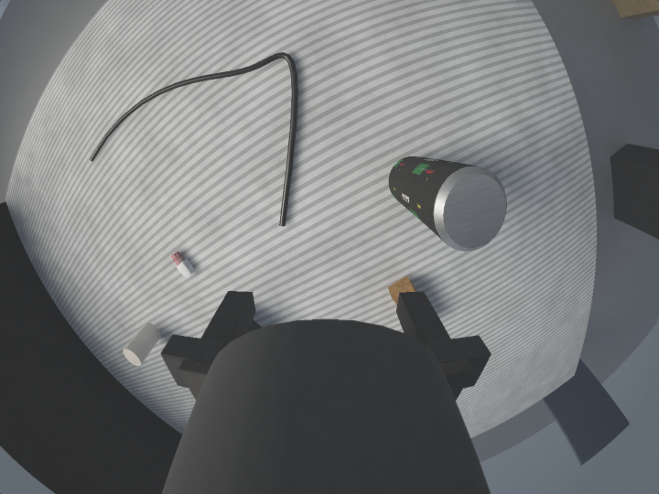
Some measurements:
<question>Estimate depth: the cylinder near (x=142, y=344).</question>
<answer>About 29.8 cm.</answer>
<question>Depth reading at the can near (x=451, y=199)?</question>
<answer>About 12.9 cm.</answer>
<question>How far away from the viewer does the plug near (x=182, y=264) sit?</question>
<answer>About 28.3 cm.</answer>
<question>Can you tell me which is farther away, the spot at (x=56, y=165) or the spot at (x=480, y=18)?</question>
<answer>The spot at (x=56, y=165).</answer>
